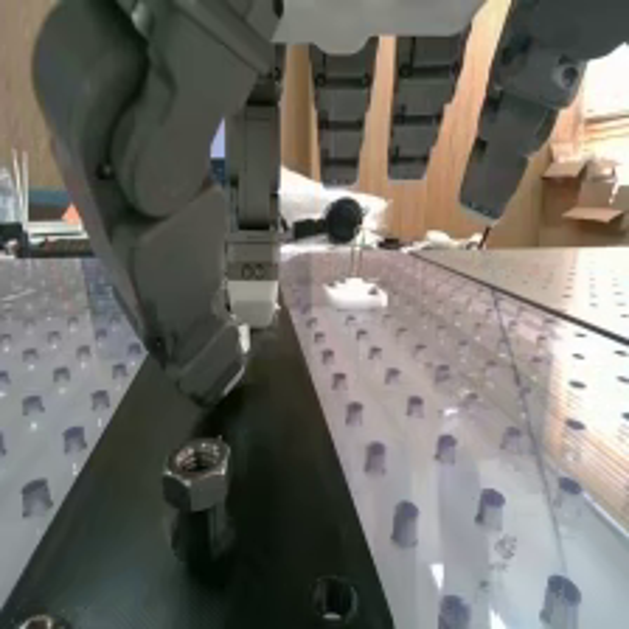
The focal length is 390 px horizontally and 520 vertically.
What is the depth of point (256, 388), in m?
0.143
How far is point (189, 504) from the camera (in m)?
0.075
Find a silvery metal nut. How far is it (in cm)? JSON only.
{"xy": [195, 475], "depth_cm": 7.6}
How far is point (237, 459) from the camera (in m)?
0.106
